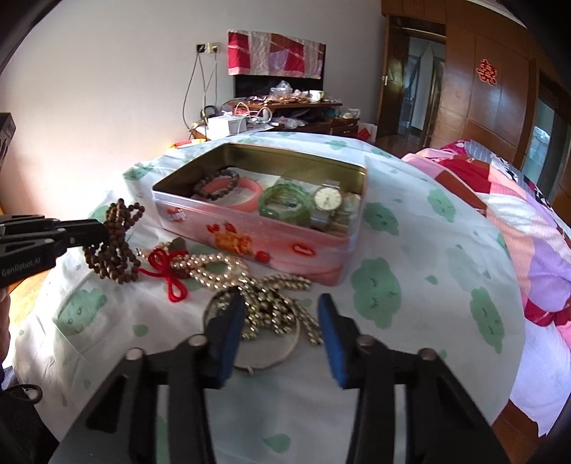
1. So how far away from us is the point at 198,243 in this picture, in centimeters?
19.5 centimetres
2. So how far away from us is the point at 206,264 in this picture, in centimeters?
16.9 centimetres
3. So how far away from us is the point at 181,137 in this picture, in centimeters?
131.8 centimetres
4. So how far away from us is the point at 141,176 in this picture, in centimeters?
28.9 centimetres
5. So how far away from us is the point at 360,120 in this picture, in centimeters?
236.6 centimetres
